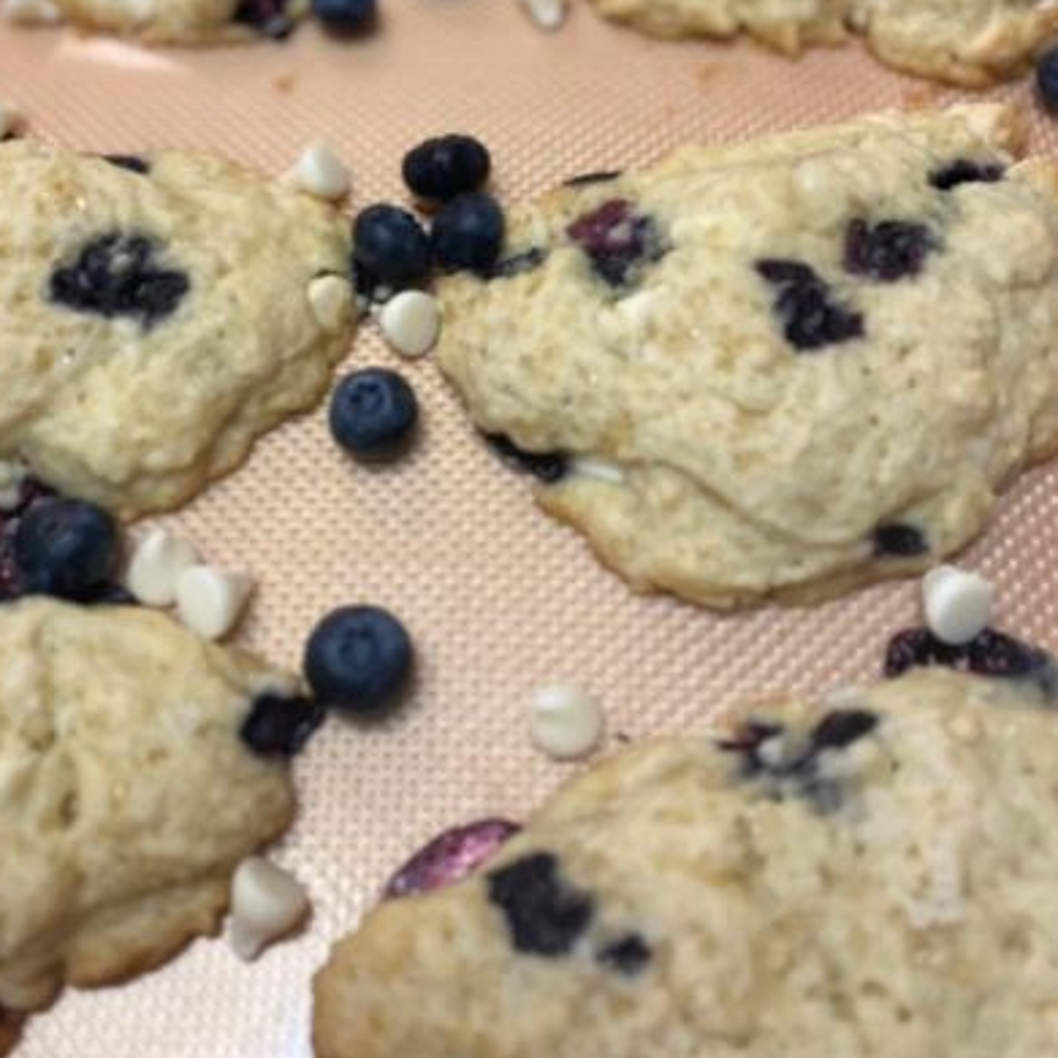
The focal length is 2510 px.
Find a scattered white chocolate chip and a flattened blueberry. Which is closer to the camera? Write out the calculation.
Scattered white chocolate chip: at (264, 907), depth ~ 30.8 cm
Flattened blueberry: at (118, 280), depth ~ 33.9 cm
Compare the depths: 30.8 < 33.9
Closer: scattered white chocolate chip
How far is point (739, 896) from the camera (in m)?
0.29
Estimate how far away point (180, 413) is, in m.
0.34
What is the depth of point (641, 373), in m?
0.33
